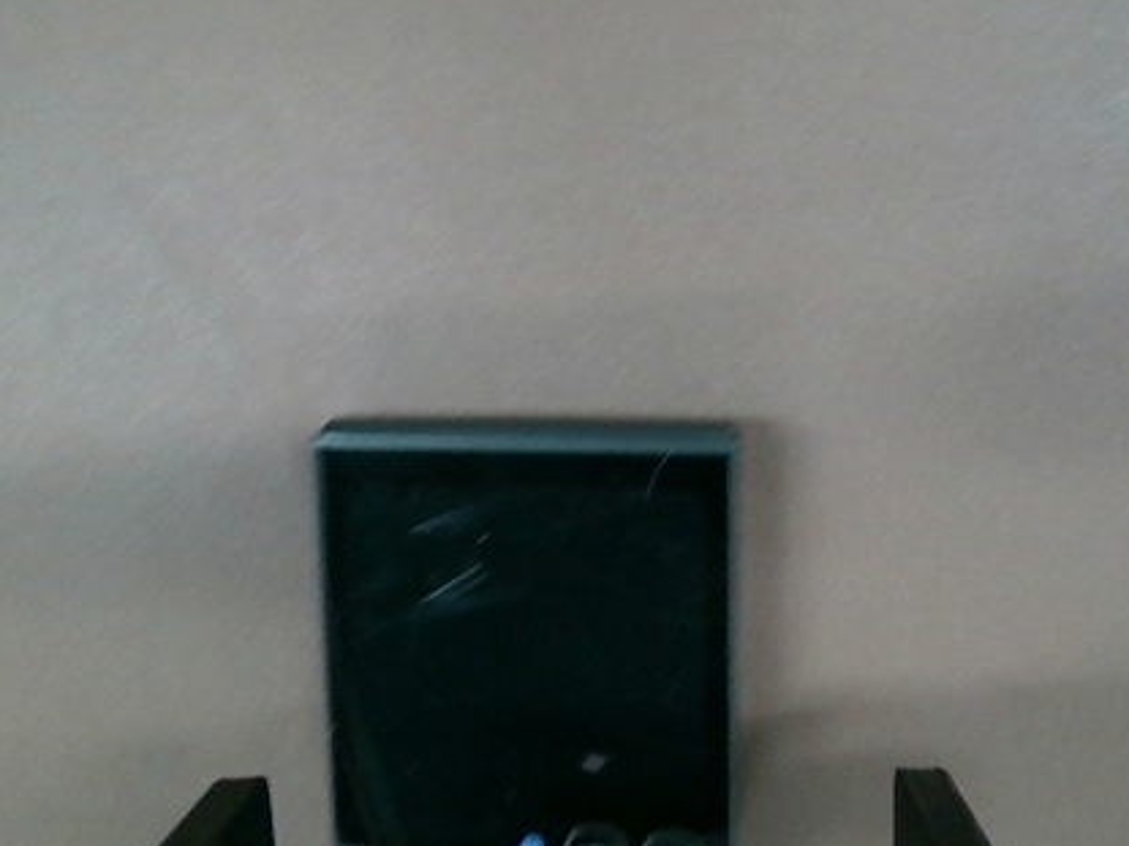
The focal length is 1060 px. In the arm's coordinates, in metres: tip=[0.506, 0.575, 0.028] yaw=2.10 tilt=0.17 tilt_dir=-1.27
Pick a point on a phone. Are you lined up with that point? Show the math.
Phone: at (531, 656)
Spot straight below the gripper: (600, 761)
Gap right in the image: about -0.011 m
Gap up in the image: about 0.018 m
Image right, in the arm's axes = (cos(yaw), sin(yaw)) = (cos(2.10), sin(2.10)) = (-0.505, 0.863)
Image up, in the arm's axes = (-sin(yaw), cos(yaw)) = (-0.863, -0.505)
Move = gap right * image right + gap up * image up = -0.011 * (-0.505, 0.863) + 0.018 * (-0.863, -0.505) = (-0.010, -0.019) m
New position = tip + move = (0.506, 0.575) + (-0.010, -0.019) = (0.496, 0.556) m
Length of the move = sqrt((-0.010)^2 + (-0.019)^2) = 0.021 m
Lined up (within 0.02 m)? 0.021 >= 0.02, so no
